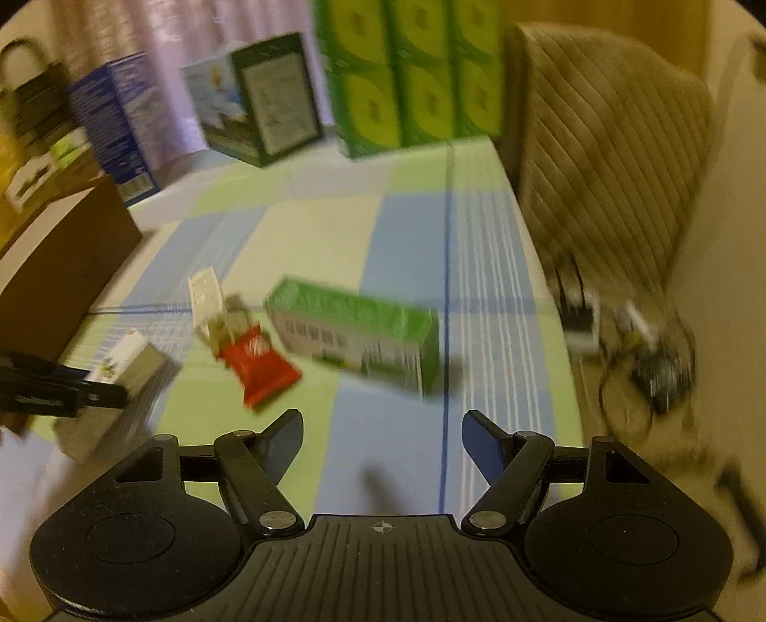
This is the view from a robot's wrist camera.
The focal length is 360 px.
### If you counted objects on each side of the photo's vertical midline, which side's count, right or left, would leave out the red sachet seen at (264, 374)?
right

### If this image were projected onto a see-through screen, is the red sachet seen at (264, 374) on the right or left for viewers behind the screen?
right

